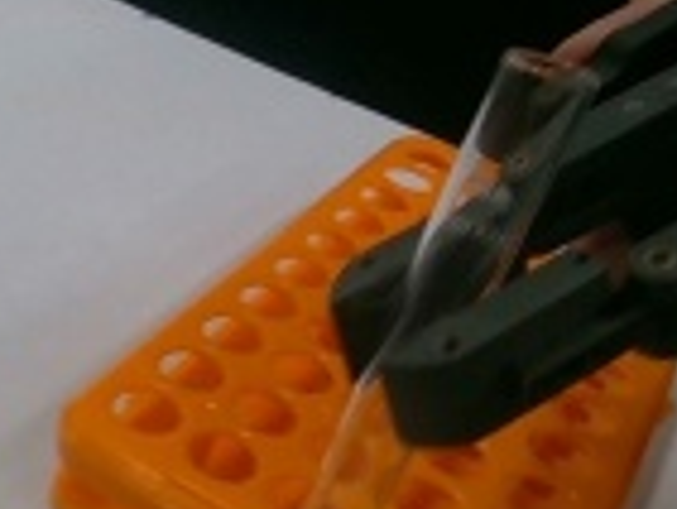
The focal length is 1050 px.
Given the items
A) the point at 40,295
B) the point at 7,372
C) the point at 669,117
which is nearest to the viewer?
the point at 669,117

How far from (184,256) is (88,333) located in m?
0.07

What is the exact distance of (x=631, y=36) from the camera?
0.734ft

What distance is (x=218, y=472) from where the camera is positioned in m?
0.26

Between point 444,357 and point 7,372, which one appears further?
point 7,372

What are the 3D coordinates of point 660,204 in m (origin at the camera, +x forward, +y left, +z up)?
(0.223, -0.060, 0.009)

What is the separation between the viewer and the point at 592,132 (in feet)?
0.70

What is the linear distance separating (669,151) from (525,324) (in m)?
0.06

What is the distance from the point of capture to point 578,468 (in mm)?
293

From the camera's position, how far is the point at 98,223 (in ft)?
1.35

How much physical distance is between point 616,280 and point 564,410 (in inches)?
5.30

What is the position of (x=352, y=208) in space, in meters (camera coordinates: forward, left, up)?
(0.379, -0.003, 0.016)

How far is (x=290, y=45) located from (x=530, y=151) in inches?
44.48

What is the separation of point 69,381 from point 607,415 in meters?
0.16

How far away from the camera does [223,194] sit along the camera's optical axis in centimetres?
45.7

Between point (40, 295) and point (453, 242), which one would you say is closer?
point (453, 242)

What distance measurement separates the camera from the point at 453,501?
0.881 ft

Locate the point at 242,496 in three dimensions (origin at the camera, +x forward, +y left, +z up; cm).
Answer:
(24.5, 2.3, -5.7)

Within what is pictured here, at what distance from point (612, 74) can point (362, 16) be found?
1.03 meters

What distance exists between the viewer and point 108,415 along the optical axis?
9.98 inches

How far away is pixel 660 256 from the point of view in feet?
0.61

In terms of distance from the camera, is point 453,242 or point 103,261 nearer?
point 453,242

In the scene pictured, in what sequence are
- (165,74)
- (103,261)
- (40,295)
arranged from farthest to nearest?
(165,74), (103,261), (40,295)
